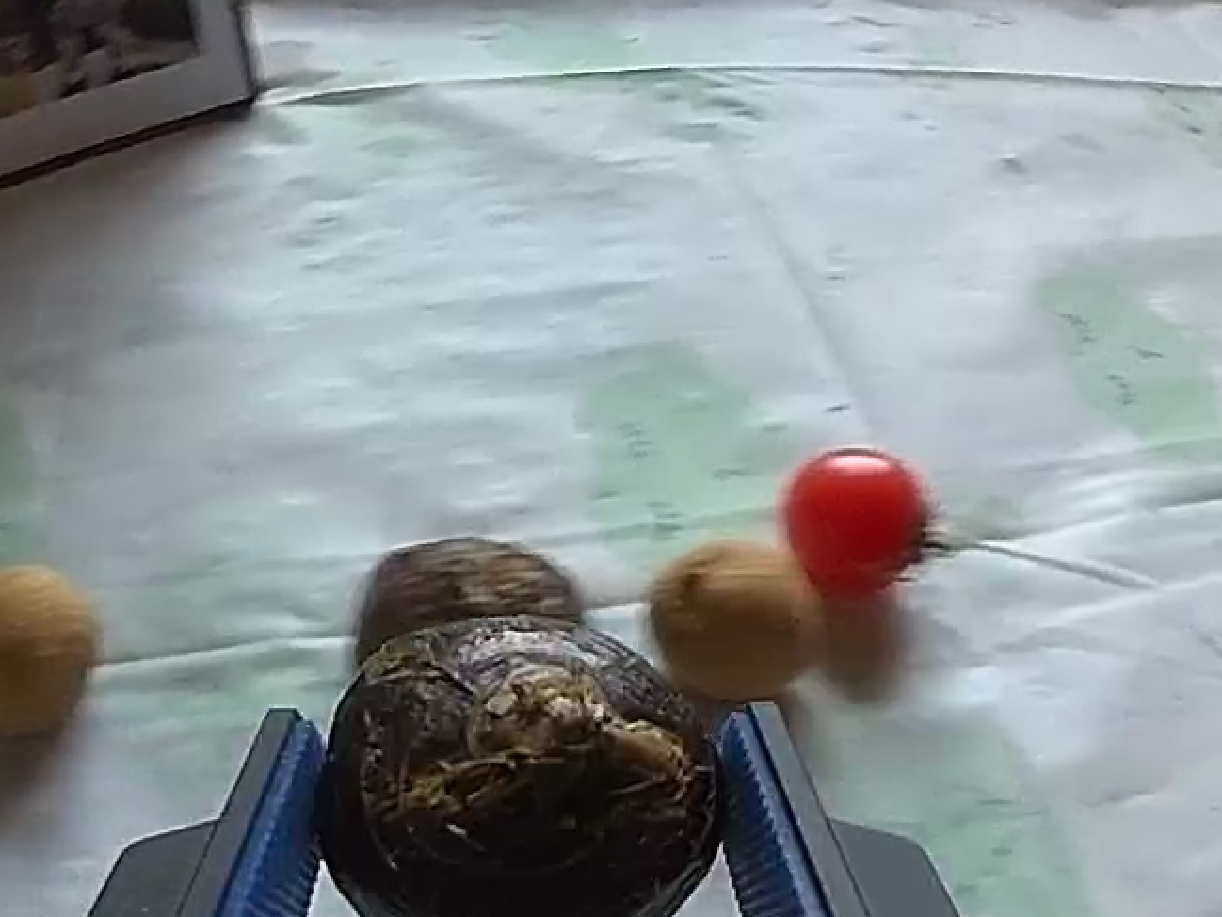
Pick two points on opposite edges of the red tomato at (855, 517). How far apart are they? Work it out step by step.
Physical span ~ 2.7 cm
Opposite edges: (819, 455), (895, 584)
Span in the image = sqrt((895 - 819)**2 + (584 - 455)**2) = 150 px
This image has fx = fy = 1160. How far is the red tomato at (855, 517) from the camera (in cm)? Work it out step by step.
Depth = focal length * physical span / span in the image = 1160 * 2.7 / 150 = 20.9 cm
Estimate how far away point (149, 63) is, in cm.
30.2
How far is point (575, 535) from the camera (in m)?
0.22
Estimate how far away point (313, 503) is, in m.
0.22
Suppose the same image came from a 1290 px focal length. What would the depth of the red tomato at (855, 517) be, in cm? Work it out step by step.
Depth = focal length * physical span / span in the image = 1290 * 2.7 / 150 = 23.2 cm
